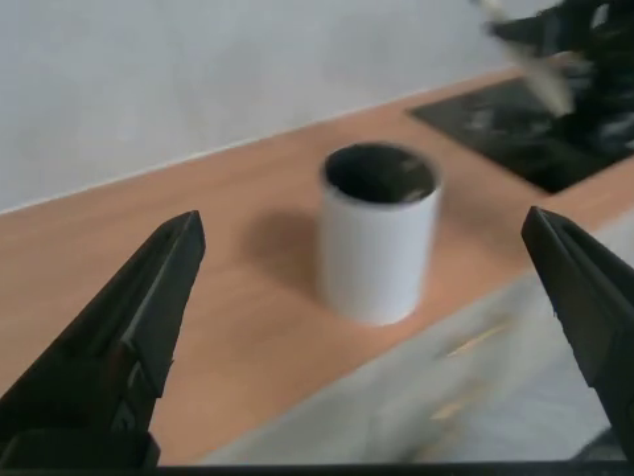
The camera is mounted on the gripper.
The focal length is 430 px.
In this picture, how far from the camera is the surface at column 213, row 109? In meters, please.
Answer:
0.928 meters
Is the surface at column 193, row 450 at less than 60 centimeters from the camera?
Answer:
Yes
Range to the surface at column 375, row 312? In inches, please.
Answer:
22.8 inches
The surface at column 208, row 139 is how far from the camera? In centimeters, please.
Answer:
96.1 centimeters
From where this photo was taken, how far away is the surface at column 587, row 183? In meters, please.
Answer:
0.849 meters
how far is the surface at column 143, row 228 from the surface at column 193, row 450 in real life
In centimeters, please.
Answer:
41.2 centimeters
